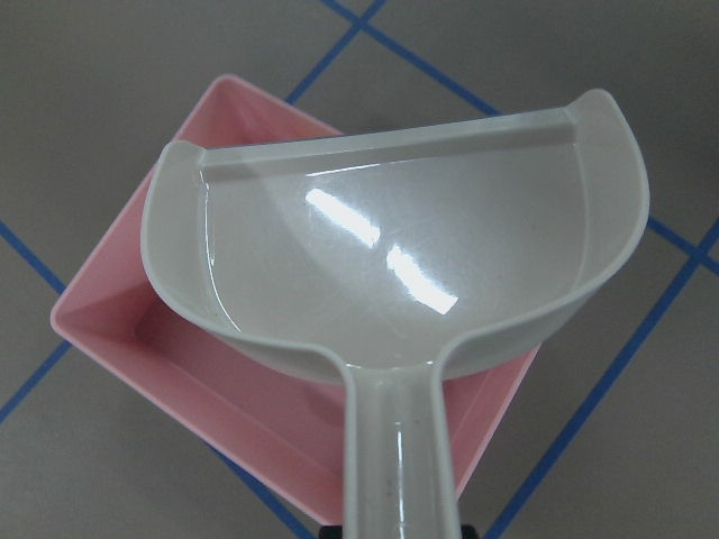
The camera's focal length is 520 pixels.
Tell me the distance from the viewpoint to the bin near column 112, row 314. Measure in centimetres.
approx. 44.5 cm
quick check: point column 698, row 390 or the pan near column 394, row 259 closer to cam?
the pan near column 394, row 259
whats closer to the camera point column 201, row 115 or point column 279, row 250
point column 279, row 250
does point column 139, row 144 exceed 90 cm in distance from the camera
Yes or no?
no
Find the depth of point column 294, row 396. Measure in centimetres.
approx. 46.7 cm
